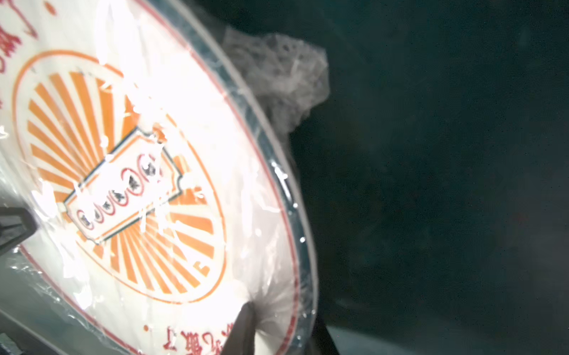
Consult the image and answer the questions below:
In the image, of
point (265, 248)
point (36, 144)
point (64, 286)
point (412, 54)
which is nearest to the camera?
point (412, 54)

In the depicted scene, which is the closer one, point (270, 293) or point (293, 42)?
point (293, 42)

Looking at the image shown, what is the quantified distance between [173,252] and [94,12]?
0.082m

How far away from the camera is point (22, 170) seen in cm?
11.6

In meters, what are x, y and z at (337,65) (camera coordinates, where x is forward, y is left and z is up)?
(0.064, -0.013, 0.027)

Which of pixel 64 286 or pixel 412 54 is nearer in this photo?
pixel 412 54

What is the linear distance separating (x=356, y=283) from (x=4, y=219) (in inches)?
7.08

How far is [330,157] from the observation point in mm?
73

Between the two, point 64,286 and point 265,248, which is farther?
point 64,286

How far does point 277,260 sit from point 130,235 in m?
0.075

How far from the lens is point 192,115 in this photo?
68mm

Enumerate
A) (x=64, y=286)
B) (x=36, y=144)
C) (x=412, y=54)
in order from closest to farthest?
(x=412, y=54), (x=36, y=144), (x=64, y=286)

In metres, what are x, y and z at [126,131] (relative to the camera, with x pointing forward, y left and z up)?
(0.083, 0.057, 0.016)

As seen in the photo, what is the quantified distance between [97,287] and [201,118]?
13.2 centimetres

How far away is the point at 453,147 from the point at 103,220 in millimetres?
140

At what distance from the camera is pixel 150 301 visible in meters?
0.119

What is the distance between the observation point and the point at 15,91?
0.094 metres

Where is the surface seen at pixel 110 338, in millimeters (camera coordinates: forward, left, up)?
(143, 111, -96)

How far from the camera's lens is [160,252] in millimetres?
104

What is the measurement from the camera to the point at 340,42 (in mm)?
62

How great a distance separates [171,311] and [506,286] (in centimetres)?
13.2

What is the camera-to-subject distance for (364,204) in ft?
0.246

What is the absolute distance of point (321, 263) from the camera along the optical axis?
88 millimetres
